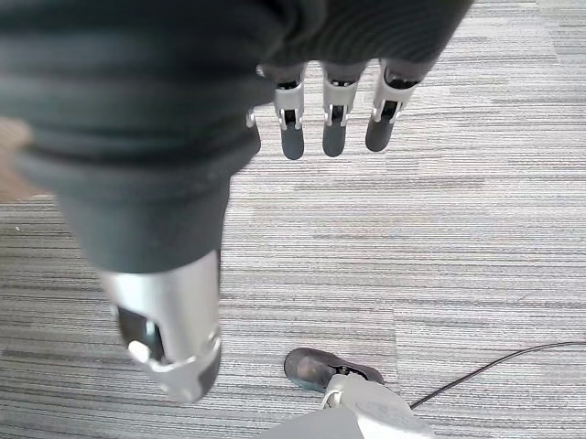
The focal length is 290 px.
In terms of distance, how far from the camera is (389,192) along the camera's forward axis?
0.59 metres

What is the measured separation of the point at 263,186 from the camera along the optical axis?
0.63 metres

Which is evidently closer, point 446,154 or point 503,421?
point 503,421

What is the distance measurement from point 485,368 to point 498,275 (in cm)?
15.9

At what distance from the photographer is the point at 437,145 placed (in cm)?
60.9

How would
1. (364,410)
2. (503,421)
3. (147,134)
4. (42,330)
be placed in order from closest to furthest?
(147,134), (364,410), (503,421), (42,330)

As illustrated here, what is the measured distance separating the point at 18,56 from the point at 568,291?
0.71m

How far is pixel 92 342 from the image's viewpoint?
0.55m

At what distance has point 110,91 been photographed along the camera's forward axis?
0.05 meters

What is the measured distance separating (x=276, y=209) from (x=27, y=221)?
0.57 metres

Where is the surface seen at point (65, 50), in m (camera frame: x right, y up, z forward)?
(-0.032, 0.027, 0.043)

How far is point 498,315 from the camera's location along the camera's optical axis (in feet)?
1.62

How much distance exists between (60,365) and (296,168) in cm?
59.9

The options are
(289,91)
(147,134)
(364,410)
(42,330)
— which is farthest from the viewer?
(42,330)

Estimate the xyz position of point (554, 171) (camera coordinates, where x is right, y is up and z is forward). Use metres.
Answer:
(0.532, 0.121, 0.559)

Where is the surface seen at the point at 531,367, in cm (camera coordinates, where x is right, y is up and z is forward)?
(40.6, -21.5, 46.4)

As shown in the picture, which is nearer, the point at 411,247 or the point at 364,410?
the point at 364,410

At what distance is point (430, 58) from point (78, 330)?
684 mm

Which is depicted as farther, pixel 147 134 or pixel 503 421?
pixel 503 421

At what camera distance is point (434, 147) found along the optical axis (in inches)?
23.94

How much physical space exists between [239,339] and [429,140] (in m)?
0.56

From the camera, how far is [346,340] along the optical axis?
50.6 centimetres

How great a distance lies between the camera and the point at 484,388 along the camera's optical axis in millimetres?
463
